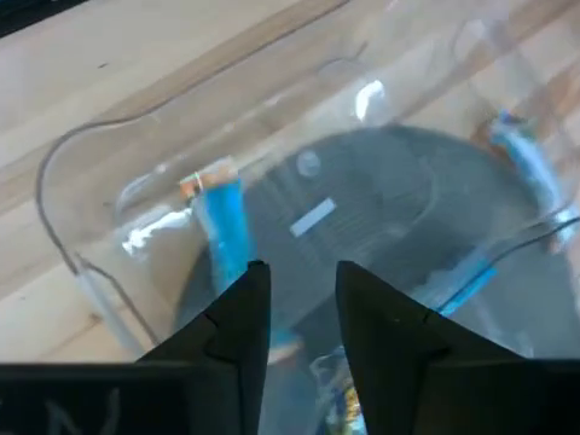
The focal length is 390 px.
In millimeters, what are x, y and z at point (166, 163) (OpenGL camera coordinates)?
(-85, 37, -268)

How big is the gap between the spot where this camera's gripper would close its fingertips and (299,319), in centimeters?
18.7

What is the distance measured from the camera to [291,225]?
0.292m

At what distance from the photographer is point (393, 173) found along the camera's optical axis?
12.57 inches

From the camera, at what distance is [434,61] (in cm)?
34.2

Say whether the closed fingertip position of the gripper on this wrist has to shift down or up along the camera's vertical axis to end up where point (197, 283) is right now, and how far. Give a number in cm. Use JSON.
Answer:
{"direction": "down", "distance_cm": 2.7}

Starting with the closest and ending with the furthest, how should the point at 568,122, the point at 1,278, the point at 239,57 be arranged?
the point at 1,278 < the point at 239,57 < the point at 568,122

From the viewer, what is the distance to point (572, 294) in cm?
36.6

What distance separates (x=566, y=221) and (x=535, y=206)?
3.8 cm

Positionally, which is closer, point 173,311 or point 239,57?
point 173,311

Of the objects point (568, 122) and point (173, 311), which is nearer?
point (173, 311)

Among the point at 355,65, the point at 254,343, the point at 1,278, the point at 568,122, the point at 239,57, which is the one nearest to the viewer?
the point at 254,343

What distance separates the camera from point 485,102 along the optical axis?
0.356 metres

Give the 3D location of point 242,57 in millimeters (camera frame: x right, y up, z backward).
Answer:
(-36, 118, -288)

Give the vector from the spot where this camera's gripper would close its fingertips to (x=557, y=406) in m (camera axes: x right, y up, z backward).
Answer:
(0.019, 0.000, 0.072)

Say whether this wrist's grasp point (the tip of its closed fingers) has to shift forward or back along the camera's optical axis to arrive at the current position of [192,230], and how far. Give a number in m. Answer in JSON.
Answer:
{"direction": "forward", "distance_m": 0.161}

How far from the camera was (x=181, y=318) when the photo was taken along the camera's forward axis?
0.265 m

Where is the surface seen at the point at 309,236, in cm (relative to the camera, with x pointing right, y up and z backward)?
(1.4, -1.4, -29.5)

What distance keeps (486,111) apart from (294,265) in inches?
8.83

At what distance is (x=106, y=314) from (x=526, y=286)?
33.8 centimetres

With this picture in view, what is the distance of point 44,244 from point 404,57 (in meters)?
0.307

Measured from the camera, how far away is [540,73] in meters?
0.380

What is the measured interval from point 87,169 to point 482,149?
31.5cm

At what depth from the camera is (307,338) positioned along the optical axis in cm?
28.8

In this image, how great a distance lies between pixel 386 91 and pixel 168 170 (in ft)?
0.609

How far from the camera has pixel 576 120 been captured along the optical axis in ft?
1.282

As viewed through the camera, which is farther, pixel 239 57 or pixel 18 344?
pixel 239 57
